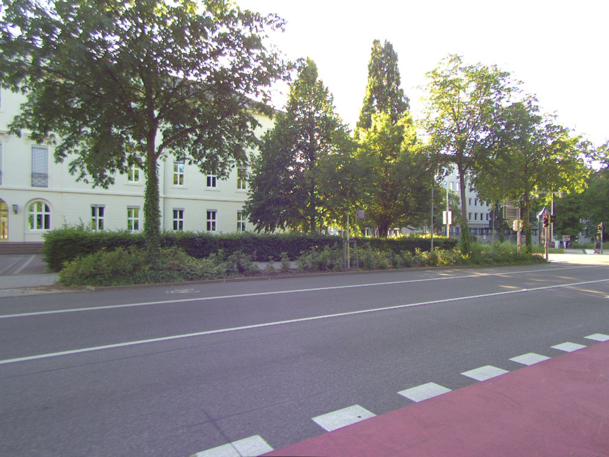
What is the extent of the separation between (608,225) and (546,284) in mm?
57867

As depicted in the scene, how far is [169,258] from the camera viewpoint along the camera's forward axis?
1370 centimetres

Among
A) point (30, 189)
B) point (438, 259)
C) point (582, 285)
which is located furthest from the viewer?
point (30, 189)

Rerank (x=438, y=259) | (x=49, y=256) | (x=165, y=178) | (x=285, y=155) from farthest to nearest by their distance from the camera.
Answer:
(x=165, y=178) > (x=285, y=155) > (x=438, y=259) > (x=49, y=256)

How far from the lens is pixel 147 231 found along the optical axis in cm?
1225

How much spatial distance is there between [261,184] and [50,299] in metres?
19.5

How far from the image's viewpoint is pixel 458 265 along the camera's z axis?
19449 mm

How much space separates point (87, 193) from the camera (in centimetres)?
2849

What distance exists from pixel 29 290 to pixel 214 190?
25164 mm

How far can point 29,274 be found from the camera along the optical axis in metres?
13.5

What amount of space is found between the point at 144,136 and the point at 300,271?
730 cm

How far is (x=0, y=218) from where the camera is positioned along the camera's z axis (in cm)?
2577

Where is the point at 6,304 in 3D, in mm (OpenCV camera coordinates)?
(-6379, 1563, 7689)

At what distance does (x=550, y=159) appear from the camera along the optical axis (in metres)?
22.8

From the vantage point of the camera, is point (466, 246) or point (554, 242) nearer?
point (466, 246)

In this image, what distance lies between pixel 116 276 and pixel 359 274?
28.4 ft

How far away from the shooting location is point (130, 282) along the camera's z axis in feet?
36.0

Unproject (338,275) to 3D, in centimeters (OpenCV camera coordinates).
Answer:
(123, 167, 1381)

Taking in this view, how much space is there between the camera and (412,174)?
909 inches

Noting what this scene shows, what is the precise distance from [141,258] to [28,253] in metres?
15.3

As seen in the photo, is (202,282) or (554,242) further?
(554,242)

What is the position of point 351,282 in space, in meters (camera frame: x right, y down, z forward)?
(1.45, 1.62, 11.72)

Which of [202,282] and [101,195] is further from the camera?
[101,195]
